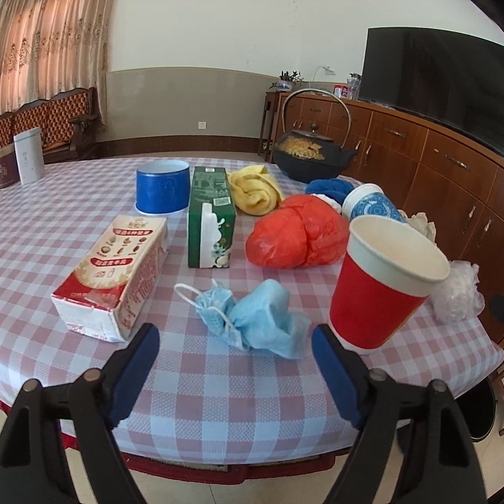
Prompt: Would a block dropped immediately to the image-left of the light-blue face mask crowd the space between the light-blue face mask and the red paper cup?
Response: no

Prompt: From the camera's view, which side of the red paper cup should I push, right or left, to slide it toward the light-blue face mask?
Response: right

